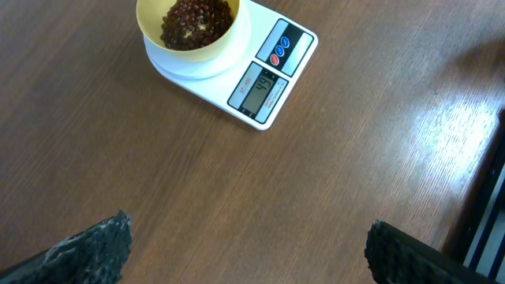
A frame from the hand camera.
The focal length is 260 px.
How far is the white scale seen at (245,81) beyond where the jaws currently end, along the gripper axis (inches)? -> 10.3 in
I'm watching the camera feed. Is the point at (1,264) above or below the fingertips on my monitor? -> below
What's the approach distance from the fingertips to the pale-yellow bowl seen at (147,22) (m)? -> 0.262 m
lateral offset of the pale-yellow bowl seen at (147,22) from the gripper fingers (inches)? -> 4.9 in to the left
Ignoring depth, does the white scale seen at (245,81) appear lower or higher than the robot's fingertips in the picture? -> higher
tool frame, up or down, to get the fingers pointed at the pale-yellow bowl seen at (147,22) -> up
